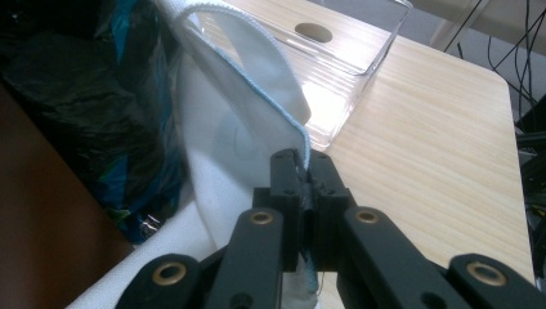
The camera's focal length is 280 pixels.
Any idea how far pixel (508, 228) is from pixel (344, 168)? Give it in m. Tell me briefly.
~0.135 meters
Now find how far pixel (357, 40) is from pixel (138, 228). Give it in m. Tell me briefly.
My estimate is 0.340 meters.
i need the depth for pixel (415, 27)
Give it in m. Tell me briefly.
Depth: 1.890 meters.
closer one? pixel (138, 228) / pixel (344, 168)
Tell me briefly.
Pixel (138, 228) sits closer.
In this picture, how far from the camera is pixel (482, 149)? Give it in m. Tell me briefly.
0.274 meters from the camera.
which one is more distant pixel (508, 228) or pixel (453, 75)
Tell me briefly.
pixel (453, 75)
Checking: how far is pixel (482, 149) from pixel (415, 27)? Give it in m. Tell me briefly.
Around 1.982 meters.
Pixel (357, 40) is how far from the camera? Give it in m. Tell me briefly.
0.368 meters or so.
